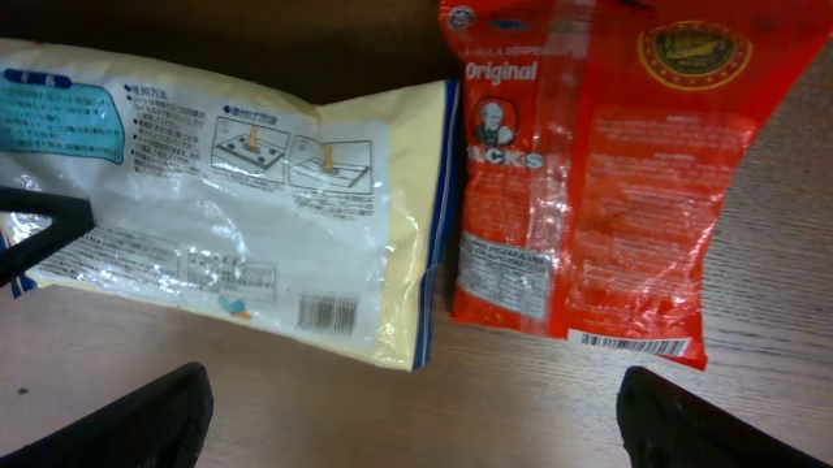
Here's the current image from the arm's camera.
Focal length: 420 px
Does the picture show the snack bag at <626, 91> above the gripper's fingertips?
yes

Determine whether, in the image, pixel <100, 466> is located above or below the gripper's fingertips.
below

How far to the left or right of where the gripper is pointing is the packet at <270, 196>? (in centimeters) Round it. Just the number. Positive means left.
6

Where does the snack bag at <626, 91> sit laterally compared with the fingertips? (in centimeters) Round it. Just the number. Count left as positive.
-6

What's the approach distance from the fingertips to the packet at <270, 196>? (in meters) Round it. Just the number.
0.09

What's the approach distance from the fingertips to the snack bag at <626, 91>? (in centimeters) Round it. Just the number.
6

